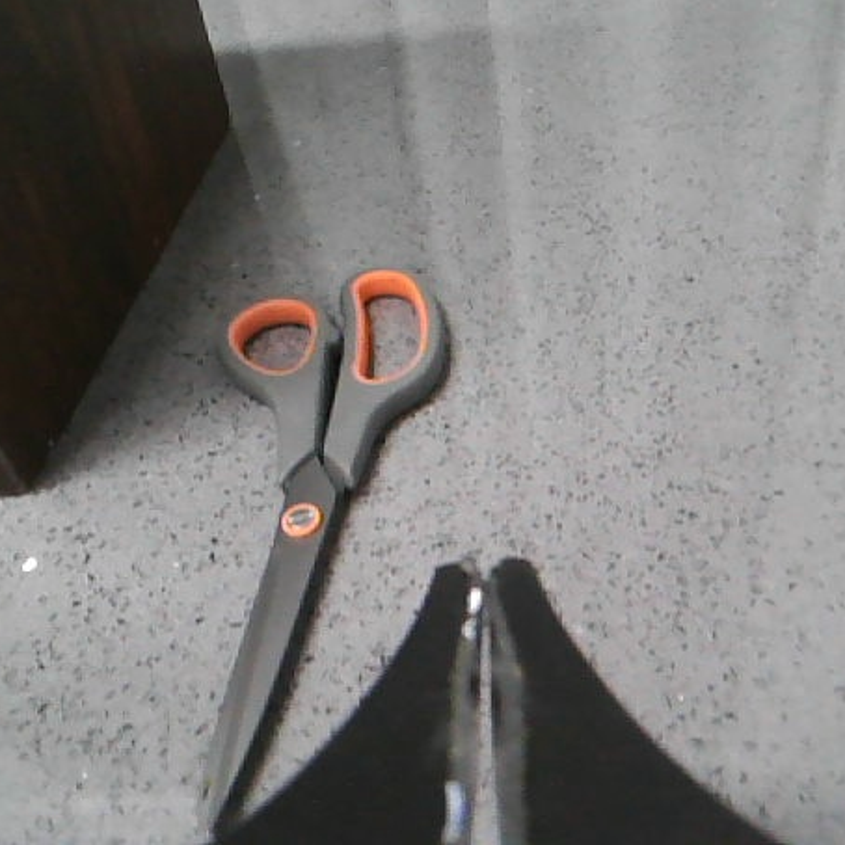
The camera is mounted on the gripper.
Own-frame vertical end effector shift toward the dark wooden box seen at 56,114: up
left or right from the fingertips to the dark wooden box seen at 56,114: left
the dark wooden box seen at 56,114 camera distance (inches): 12
